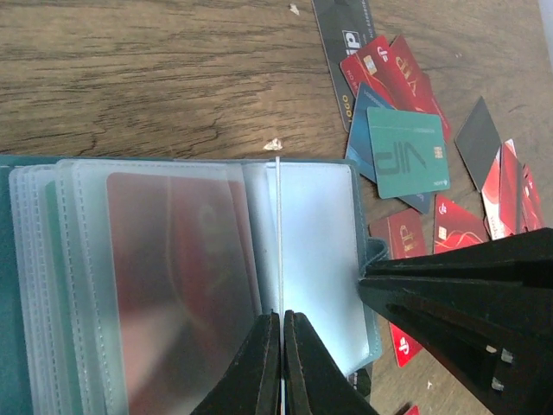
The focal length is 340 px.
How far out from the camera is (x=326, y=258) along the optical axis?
15.1 cm

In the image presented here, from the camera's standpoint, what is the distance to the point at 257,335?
0.078 m

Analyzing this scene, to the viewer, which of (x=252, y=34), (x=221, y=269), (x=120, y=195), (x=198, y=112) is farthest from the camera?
(x=252, y=34)

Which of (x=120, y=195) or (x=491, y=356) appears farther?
(x=491, y=356)

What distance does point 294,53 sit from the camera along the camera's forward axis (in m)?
0.167

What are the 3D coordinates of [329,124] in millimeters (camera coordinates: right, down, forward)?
(26, -45, 177)

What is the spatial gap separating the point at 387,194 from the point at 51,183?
16.8cm

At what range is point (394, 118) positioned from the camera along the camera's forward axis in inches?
8.31

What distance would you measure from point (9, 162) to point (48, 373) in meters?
0.056

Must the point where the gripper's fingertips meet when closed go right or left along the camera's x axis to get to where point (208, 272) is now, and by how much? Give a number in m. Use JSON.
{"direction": "left", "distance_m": 0.023}

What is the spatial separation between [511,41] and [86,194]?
0.488 m

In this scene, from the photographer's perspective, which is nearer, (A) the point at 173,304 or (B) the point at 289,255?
(A) the point at 173,304

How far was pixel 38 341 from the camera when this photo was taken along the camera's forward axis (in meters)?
0.086

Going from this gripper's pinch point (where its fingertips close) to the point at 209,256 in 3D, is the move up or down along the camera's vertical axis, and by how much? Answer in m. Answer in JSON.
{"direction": "up", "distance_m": 0.020}

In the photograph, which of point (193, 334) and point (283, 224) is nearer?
point (193, 334)

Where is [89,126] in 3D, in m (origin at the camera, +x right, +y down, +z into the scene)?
(-0.060, -0.026, 0.106)

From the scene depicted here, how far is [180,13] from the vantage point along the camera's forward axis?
0.425 feet

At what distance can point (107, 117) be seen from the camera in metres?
0.109

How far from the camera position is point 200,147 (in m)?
0.129

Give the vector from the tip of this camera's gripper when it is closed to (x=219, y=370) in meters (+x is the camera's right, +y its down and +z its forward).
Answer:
(-0.019, 0.015, 0.010)

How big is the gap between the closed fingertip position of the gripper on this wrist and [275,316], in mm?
9

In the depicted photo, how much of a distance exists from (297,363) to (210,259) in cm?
4.9

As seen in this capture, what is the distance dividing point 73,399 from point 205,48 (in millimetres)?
125

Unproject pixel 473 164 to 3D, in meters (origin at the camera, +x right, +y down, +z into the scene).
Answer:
(0.165, -0.039, 0.286)

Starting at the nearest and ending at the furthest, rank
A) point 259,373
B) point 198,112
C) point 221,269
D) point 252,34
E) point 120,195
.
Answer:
point 259,373 → point 120,195 → point 221,269 → point 198,112 → point 252,34

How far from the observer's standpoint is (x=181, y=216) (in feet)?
0.321

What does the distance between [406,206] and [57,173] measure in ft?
0.625
